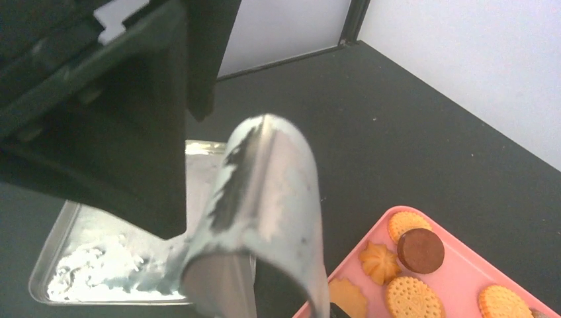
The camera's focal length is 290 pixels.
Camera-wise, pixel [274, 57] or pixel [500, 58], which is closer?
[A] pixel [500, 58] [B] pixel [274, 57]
[A] pixel [500, 58]

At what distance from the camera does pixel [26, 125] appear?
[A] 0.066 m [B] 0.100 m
[A] 0.066 m

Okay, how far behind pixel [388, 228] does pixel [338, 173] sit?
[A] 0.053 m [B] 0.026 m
[A] 0.053 m

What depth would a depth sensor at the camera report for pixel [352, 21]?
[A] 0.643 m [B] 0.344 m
[A] 0.643 m

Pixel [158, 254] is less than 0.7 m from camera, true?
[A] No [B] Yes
[B] Yes

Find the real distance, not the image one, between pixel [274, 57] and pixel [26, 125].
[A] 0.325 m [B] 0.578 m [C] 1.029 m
[B] 0.578 m

